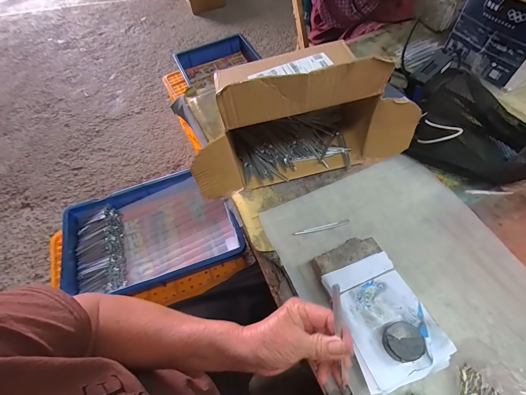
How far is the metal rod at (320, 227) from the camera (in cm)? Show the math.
Endpoints: (292, 235), (349, 221)
Real size ≈ 9.3 cm
Size in pixels = √((349 - 292)² + (235 - 221)²) = 59 px
Focal length ≈ 280 px
Depth = focal length × real size / size in pixels = 280 × 9.3 / 59 = 44.1 cm
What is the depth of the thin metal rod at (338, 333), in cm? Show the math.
Endpoints: (334, 284), (343, 392)
Real size ≈ 10.6 cm
Size in pixels = √((343 - 334)² + (392 - 284)²) = 108 px
Depth = focal length × real size / size in pixels = 280 × 10.6 / 108 = 27.5 cm
